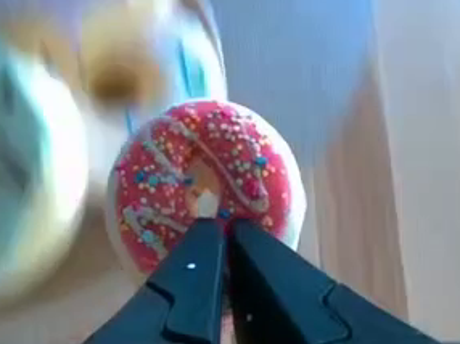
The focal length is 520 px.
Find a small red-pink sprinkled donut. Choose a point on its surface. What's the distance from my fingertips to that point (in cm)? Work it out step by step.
Where the fingertips would meet: at (232, 240), depth ≈ 10.9 cm
Small red-pink sprinkled donut: at (206, 164), depth ≈ 11.0 cm
Forward = object depth − fingertip depth = 11.0 − 10.9 = 0.1 cm
Right of the fingertips ≈ -0.5 cm
Down from the fingertips ≈ -1.6 cm
Straight-line distance = √(forward² + right² + down²) = √(0.1² + (-0.5)² + (-1.6)²) = 1.7 cm
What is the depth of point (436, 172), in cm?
26.9
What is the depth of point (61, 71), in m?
0.178
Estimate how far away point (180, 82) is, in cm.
19.0
